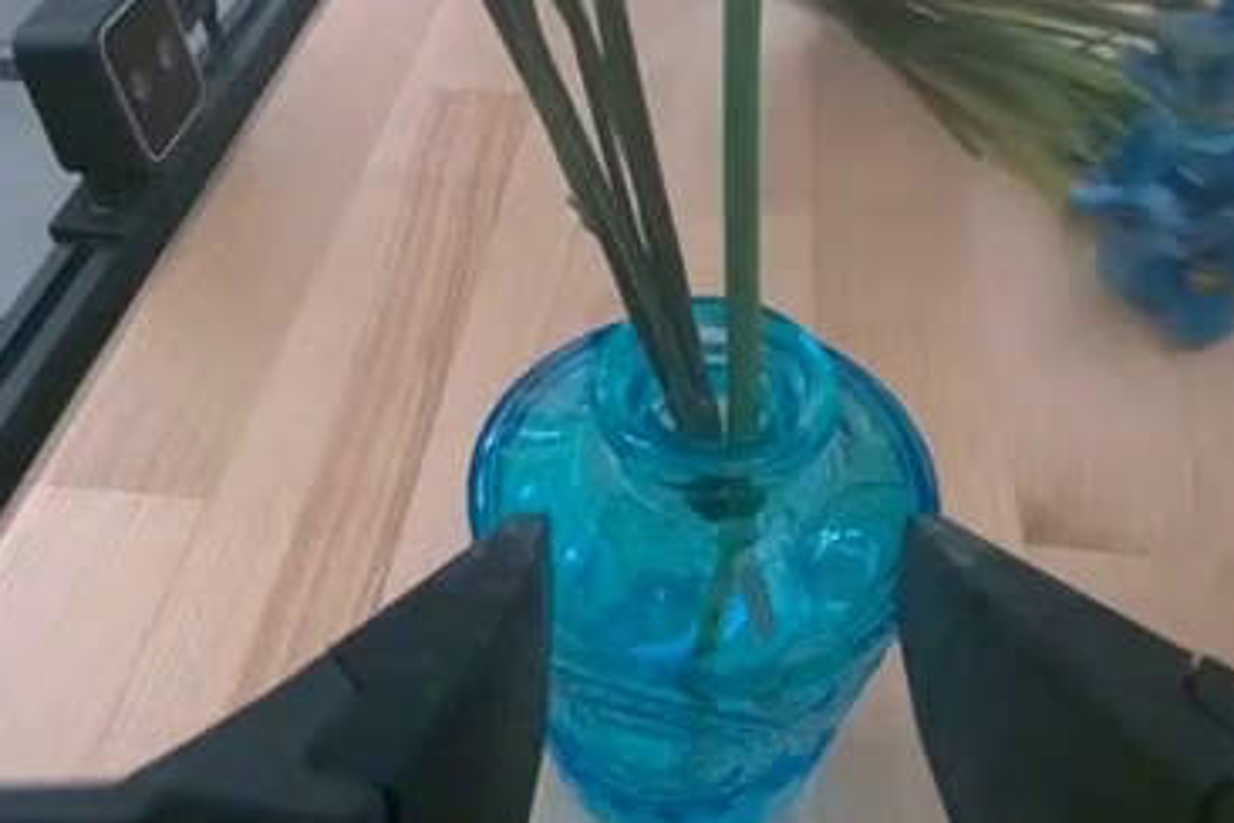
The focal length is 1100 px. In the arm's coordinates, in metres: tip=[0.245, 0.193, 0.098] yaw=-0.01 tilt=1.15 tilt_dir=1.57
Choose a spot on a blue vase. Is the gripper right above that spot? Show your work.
Blue vase: pixel (699, 568)
Spot straight below the gripper: (733, 693)
Gap right in the picture: about -0.003 m
Gap up in the picture: about 0.011 m
Picture right, in the arm's axes = (cos(yaw), sin(yaw)) = (cos(-0.01), sin(-0.01)) = (1.000, -0.010)
Picture up, in the arm's axes = (-sin(yaw), cos(yaw)) = (0.010, 1.000)
Move = gap right * picture right + gap up * picture up = -0.003 * (1.000, -0.010) + 0.011 * (0.010, 1.000) = (-0.003, 0.011) m
New position = tip + move = (0.245, 0.193) + (-0.003, 0.011) = (0.242, 0.204) m
Length of the move = sqrt((-0.003)^2 + 0.011^2) = 0.011 m
Lined up (within 0.02 m)? 0.011 < 0.02, so yes
